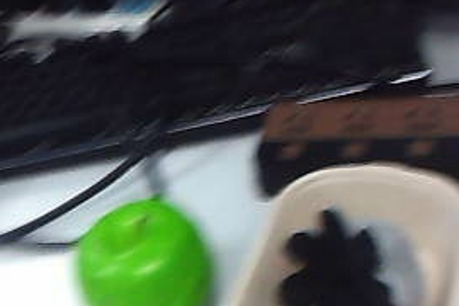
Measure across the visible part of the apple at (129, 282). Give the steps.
Physical size ≈ 7.0 cm
Edges: (87, 303), (203, 246)
Apparent size = √((203 − 87)² + (303 − 246)²) = 129 px
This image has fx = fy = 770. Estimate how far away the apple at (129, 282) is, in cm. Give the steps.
Distance from the camera = focal length × physical size ÷ apparent size = 770 × 7.0 ÷ 129 = 41.8 cm
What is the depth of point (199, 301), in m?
0.430
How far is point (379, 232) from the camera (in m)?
0.389
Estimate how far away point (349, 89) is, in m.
0.560
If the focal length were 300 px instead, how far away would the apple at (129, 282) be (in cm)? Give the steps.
Distance from the camera = focal length × physical size ÷ apparent size = 300 × 7.0 ÷ 129 = 16.3 cm
